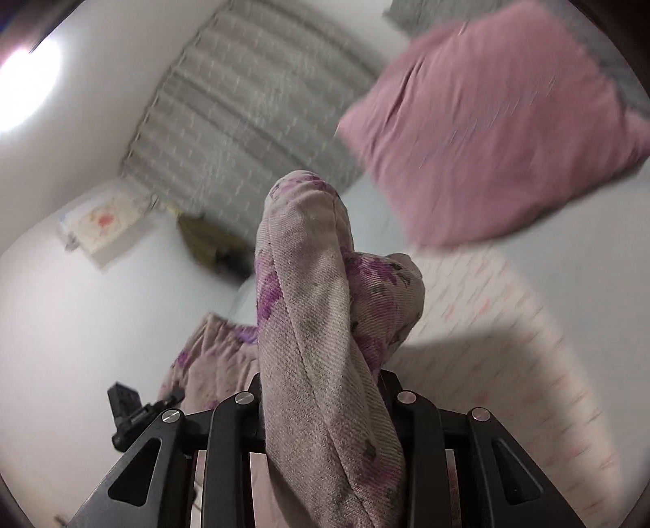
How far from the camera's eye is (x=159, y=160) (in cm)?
183.8

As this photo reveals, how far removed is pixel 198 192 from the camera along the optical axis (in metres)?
2.100

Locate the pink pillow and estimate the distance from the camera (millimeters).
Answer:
(488,122), 272 millimeters

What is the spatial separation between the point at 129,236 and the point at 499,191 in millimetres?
2476

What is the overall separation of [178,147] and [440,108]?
236.6cm

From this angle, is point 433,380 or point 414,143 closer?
point 433,380

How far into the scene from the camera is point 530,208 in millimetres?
270

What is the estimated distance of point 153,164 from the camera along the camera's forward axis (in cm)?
185.0

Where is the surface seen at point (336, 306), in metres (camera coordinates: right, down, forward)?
(0.003, 0.008, 0.080)

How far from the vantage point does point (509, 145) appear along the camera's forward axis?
26.0cm

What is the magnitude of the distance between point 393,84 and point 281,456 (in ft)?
1.818

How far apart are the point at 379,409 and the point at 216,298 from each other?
8.068 feet

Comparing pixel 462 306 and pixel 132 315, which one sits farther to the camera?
pixel 132 315

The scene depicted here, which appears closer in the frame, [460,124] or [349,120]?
[460,124]

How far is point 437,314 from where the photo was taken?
1.163 feet

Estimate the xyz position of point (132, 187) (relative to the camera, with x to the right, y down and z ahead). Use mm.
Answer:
(-2010, -966, 1872)

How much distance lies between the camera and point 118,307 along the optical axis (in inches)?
55.83

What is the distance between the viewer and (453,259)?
398 millimetres
